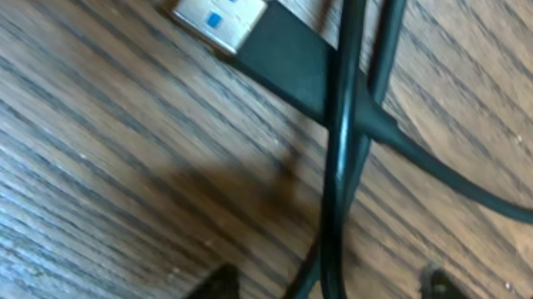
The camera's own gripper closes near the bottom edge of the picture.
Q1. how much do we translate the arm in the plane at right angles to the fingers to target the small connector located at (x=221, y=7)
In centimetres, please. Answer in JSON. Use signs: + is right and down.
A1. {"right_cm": -1.9, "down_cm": -5.5}

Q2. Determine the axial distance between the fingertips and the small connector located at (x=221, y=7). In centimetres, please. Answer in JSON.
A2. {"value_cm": 1.2}

